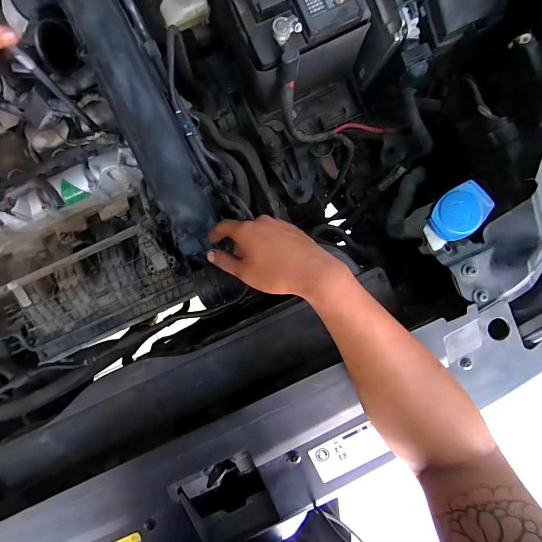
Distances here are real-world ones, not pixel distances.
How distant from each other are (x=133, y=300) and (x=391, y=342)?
445 mm

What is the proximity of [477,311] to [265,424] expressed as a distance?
0.285 meters

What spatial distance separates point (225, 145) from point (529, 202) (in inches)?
17.09

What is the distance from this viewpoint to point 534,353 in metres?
0.392

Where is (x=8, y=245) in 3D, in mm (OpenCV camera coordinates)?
(-462, -45, 515)

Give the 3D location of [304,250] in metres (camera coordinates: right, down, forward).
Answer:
(0.033, -0.021, 0.305)

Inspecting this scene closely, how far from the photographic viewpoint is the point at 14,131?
1.613ft

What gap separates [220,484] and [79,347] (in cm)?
35.2

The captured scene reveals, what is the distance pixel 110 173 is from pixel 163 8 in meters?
0.273

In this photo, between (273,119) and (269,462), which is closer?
(269,462)

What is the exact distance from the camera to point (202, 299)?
0.484 meters

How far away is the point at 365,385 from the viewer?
322mm

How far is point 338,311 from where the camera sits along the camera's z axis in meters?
0.294

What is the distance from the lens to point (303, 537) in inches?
19.86

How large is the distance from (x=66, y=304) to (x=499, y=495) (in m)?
0.628

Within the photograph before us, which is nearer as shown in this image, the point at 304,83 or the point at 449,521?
the point at 449,521

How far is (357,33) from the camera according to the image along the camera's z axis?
0.433 m

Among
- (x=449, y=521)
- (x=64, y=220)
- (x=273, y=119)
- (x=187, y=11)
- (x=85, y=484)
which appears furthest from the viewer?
(x=273, y=119)

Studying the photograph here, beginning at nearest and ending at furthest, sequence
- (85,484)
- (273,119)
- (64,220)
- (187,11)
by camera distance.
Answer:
(85,484) → (187,11) → (64,220) → (273,119)

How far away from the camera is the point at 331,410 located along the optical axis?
372mm

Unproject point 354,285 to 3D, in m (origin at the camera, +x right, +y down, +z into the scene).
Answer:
(0.083, 0.014, 0.306)

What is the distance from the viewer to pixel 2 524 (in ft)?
1.187

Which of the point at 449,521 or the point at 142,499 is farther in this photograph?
the point at 142,499
